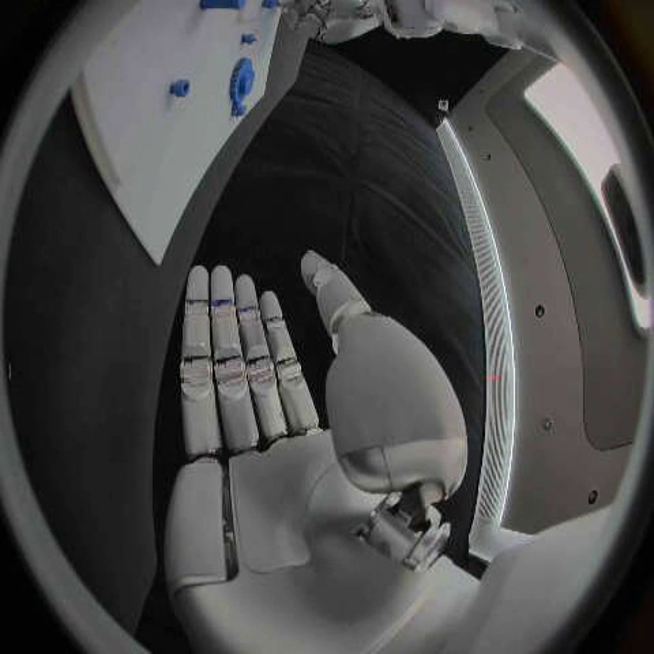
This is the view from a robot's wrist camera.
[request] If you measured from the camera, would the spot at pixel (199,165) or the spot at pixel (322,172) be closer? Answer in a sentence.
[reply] From the camera's viewpoint, the closer of the spot at pixel (199,165) and the spot at pixel (322,172) is the spot at pixel (199,165).
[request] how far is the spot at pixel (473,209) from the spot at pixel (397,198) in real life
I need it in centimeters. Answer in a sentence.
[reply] Going straight from the spot at pixel (397,198) to the spot at pixel (473,209) covers 114.5 centimetres.
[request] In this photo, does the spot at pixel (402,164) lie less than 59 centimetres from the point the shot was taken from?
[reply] Nope.
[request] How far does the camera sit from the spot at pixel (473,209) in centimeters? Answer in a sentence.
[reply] Looking through the camera, the spot at pixel (473,209) is about 131.4 centimetres away.
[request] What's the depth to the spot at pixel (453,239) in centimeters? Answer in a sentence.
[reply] The range from the camera to the spot at pixel (453,239) is 116.8 centimetres.
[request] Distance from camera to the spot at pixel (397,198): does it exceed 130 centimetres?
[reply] Nope.
